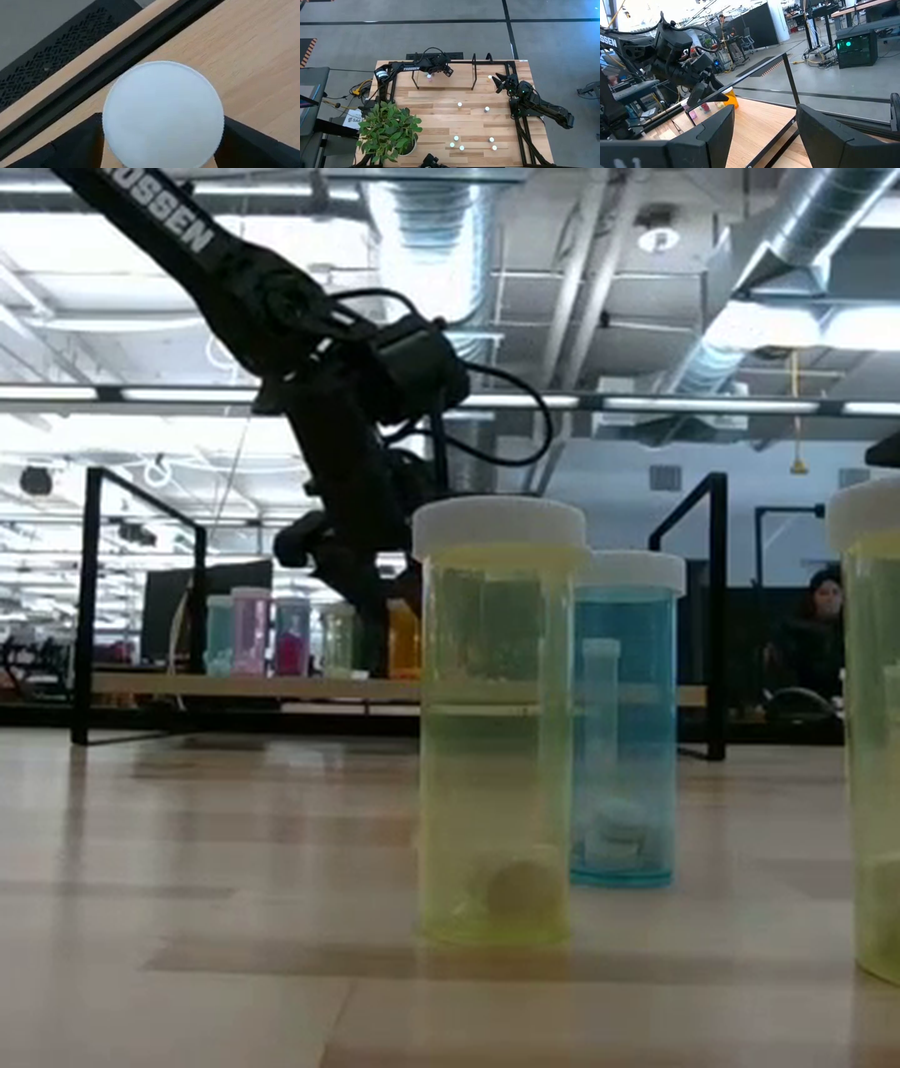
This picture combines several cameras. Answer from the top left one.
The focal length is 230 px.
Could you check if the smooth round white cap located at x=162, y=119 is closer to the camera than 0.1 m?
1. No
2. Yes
2. Yes

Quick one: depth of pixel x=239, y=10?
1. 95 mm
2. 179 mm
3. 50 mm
2. 179 mm

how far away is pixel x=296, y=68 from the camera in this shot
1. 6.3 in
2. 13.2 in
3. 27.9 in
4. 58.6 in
1. 6.3 in

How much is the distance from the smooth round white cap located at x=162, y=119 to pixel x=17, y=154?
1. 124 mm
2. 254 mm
1. 124 mm

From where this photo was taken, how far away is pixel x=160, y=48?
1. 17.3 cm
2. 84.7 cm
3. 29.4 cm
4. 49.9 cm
1. 17.3 cm

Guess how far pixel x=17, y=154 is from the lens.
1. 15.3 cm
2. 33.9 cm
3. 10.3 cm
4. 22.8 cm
1. 15.3 cm

